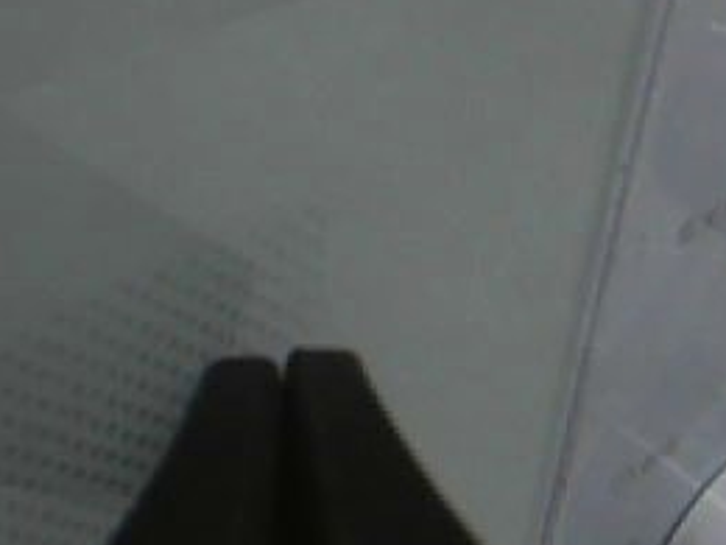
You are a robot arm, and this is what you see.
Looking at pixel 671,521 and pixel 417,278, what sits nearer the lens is pixel 417,278.
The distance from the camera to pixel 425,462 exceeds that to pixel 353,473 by 6.4 centimetres.
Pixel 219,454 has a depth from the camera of 10.0 centimetres.
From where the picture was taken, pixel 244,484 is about 9.6 centimetres away.
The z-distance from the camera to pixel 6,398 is 10.8 centimetres.
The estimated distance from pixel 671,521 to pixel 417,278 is 10.0 centimetres.
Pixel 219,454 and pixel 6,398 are 2.0 centimetres apart.
